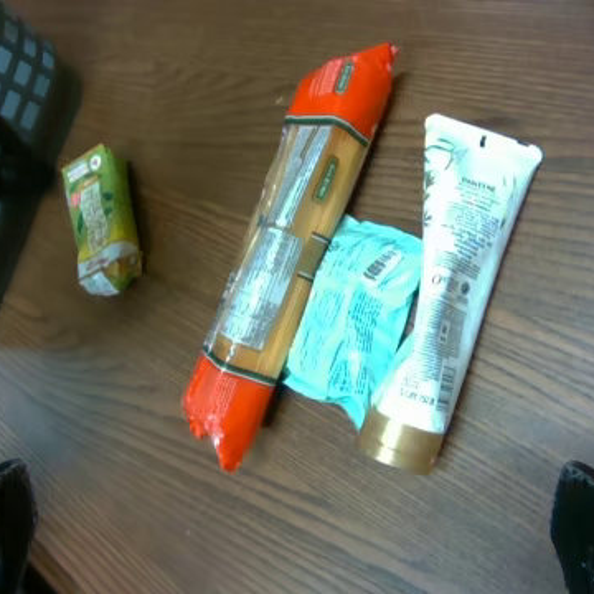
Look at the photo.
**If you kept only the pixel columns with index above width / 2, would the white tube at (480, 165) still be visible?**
yes

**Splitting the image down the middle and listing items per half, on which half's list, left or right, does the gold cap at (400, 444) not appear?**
left

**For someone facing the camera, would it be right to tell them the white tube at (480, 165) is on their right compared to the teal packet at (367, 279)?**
no

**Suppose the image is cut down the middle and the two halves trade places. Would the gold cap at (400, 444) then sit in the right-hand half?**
no

